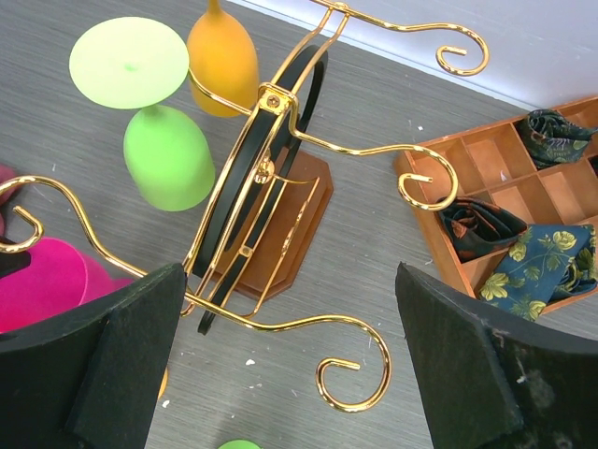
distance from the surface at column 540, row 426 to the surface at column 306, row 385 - 41.4 centimeters
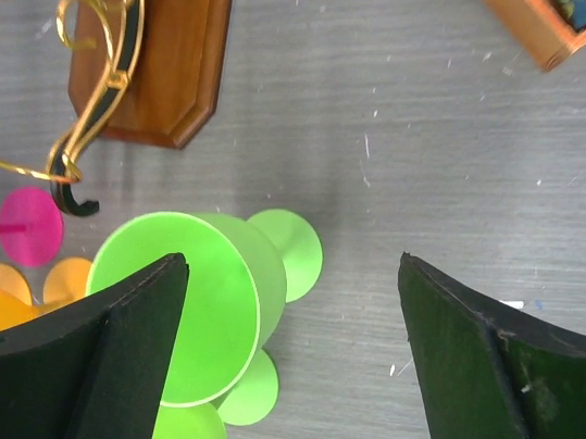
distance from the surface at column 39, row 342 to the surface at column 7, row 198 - 40.3 centimeters
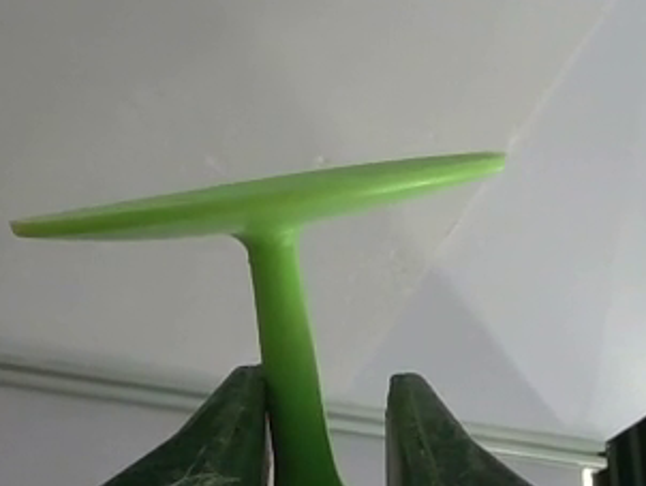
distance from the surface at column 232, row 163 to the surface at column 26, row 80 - 15.1 centimeters
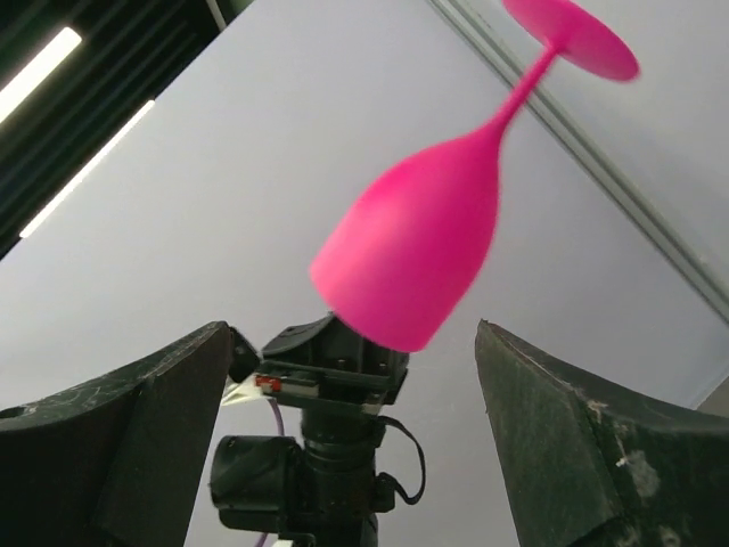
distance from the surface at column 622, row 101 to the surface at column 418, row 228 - 53.1 centimeters
